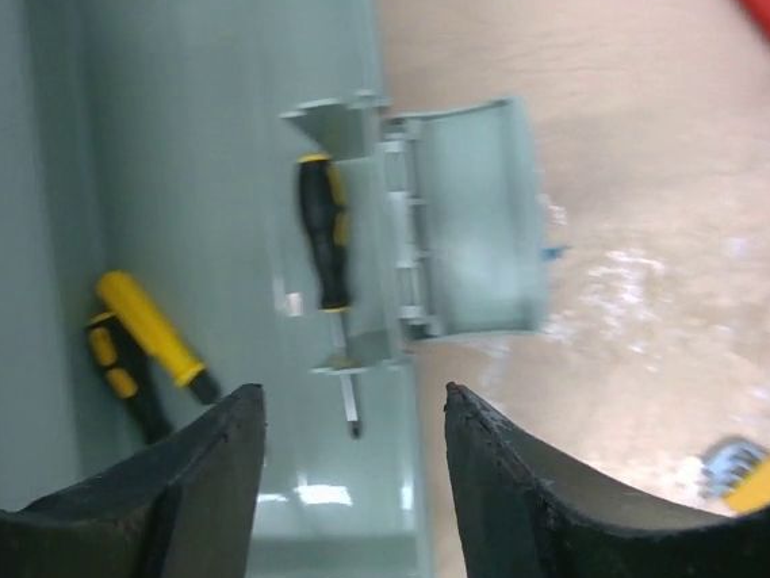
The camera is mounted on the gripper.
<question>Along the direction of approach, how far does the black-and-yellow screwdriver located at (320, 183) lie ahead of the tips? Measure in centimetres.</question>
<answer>about 17.3 centimetres</answer>
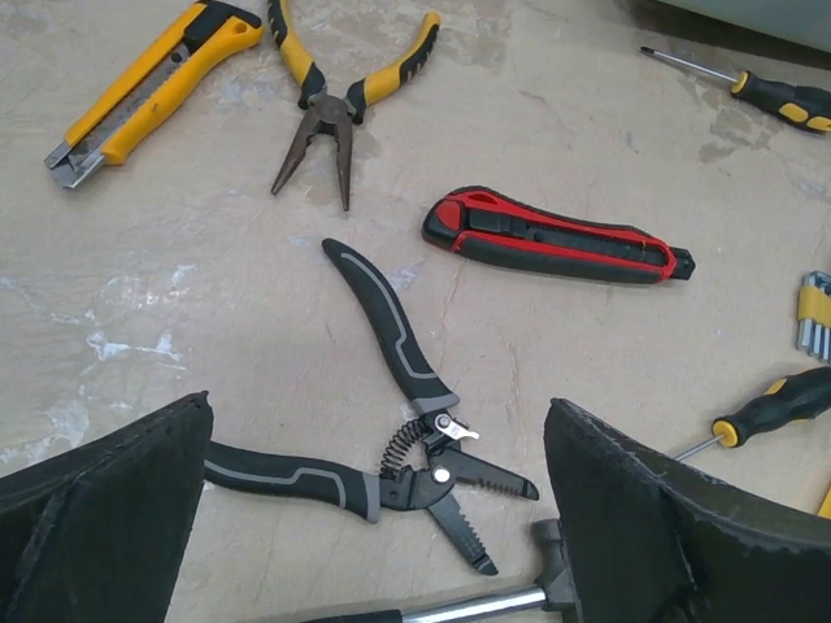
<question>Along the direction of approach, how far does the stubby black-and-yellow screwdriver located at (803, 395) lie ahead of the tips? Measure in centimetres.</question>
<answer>about 8.4 centimetres</answer>
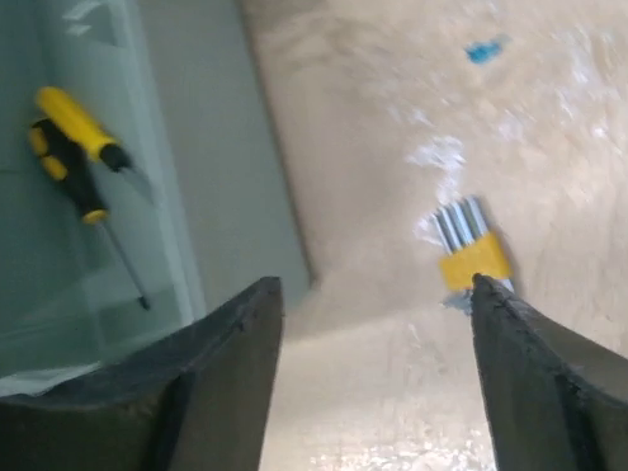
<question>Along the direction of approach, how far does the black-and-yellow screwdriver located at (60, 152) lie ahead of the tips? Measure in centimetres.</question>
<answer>about 18.9 centimetres</answer>
